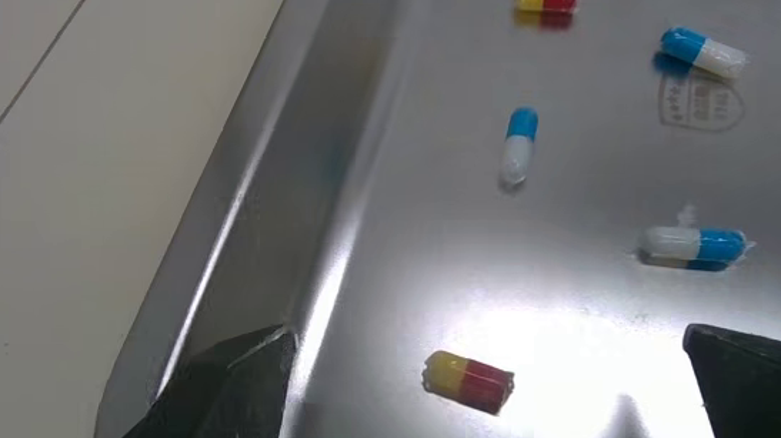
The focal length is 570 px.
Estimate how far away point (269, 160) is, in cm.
12.2
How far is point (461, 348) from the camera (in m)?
0.128
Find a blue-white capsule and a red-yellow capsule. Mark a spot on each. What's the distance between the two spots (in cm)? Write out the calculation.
Blue-white capsule: at (517, 143), depth ≈ 14.6 cm
Red-yellow capsule: at (470, 381), depth ≈ 12.1 cm
Difference in the image plane ≈ 5.9 cm
Depth difference = 14.6 - 12.1 = 2.5 cm
Straight-line distance = sqrt(difference in the image plane^2 + depth difference^2) = sqrt(5.9^2 + 2.5^2) = 6.4 cm
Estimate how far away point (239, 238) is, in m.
0.113
